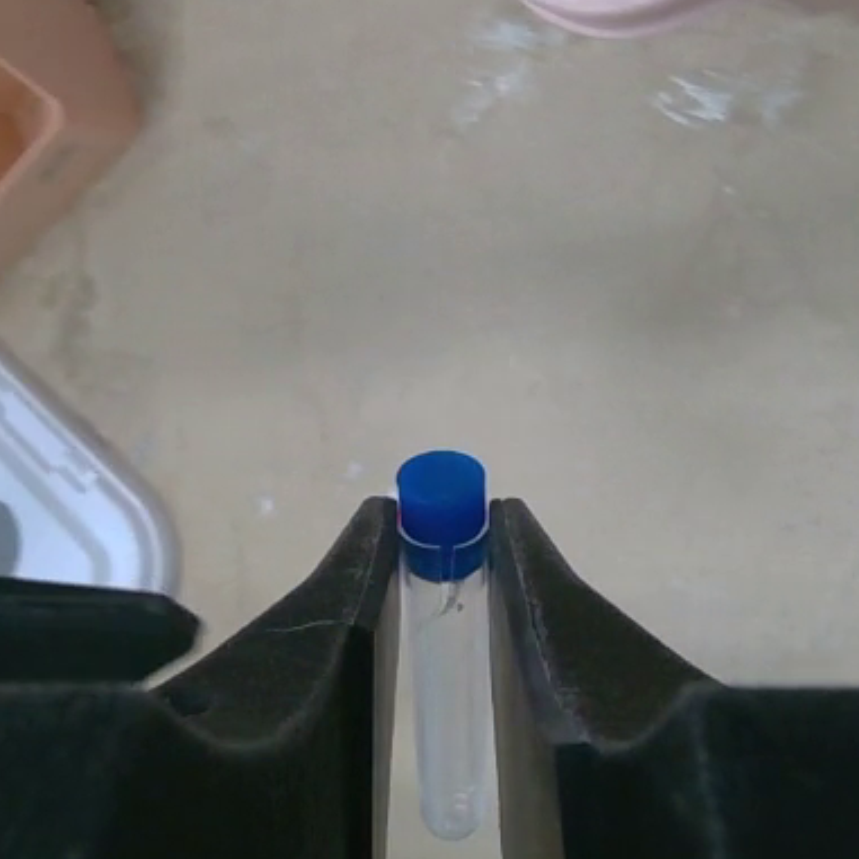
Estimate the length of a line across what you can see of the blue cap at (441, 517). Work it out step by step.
Actual size ≈ 1.9 cm
Opposite edges: (441, 452), (441, 580)
Apparent size = 580 - 452 = 128 px
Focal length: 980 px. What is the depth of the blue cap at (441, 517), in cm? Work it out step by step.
Distance = focal length * actual size / apparent size = 980 * 1.9 / 128 = 14.5 cm
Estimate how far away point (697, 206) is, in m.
0.30
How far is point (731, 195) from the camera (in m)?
0.29
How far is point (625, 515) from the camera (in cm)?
32.7
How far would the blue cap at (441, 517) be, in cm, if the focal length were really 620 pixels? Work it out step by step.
Distance = focal length * actual size / apparent size = 620 * 1.9 / 128 = 9.2 cm
